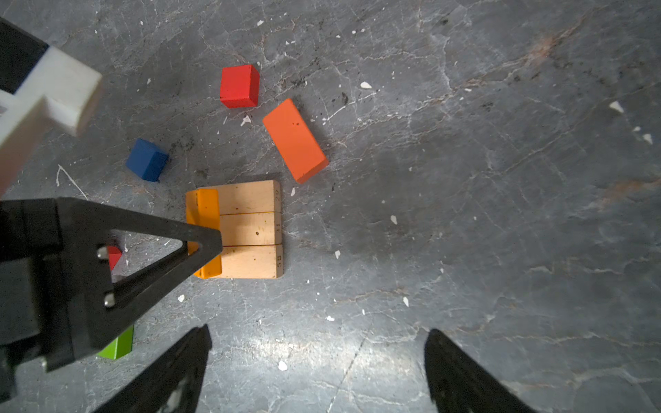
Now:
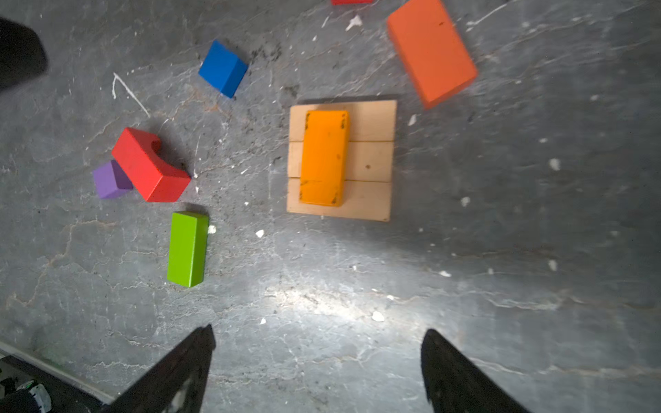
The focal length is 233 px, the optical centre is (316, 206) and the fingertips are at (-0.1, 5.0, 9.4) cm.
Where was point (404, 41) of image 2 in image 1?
[274, 136]
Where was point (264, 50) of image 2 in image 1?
[180, 142]
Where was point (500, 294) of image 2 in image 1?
[373, 331]
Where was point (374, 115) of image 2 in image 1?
[257, 192]
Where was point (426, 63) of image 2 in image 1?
[290, 152]
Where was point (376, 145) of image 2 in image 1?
[262, 215]
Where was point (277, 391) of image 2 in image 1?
out of view
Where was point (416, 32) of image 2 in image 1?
[281, 130]
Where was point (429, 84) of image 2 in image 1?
[294, 166]
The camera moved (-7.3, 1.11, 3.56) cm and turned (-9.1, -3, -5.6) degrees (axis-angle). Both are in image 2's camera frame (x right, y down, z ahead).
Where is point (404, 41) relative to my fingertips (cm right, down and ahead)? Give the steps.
Match in image 1: (274, 136)
Lens distortion: small
With the camera's turn undone = (274, 136) rotated by (9.1, 3, 5.6) degrees = (293, 91)
Disparity in x = 293 - 404 = -111 px
Pixels from centre = 293 - 316 = -23 px
Depth = (focal length * move right - pixels from centre * move ahead) / disparity = (233 * (-7.3) - (-23) * 3.56) / (-111) = (-1700.9 - (-81.88)) / (-111) = -1619.02 / (-111) = 14.6 cm
Right of the camera ~ 5.6 cm
Down from the camera ~ -9.8 cm
Offset = (right, down, depth) - fingertips = (5.6, -9.8, 14.6) - (-0.1, 5.0, 9.4) = (5.7, -14.8, 5.2) cm
Would the fingertips close on that exact spot? no
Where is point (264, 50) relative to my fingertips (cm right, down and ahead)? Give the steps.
Match in image 1: (180, 142)
Lens distortion: small
With the camera's turn undone = (180, 142) rotated by (9.1, 3, 5.6) degrees = (197, 89)
Disparity in x = 197 - 264 = -67 px
Pixels from centre = 197 - 316 = -119 px
Depth = (focal length * move right - pixels from centre * move ahead) / disparity = (233 * (-7.3) - (-119) * 3.56) / (-67) = (-1700.9 - (-423.64)) / (-67) = -1277.26 / (-67) = 19.1 cm
Right of the camera ~ -4.3 cm
Down from the camera ~ -12.1 cm
Offset = (right, down, depth) - fingertips = (-4.3, -12.1, 19.1) - (-0.1, 5.0, 9.4) = (-4.2, -17.1, 9.7) cm
Would the fingertips close on that exact spot? no
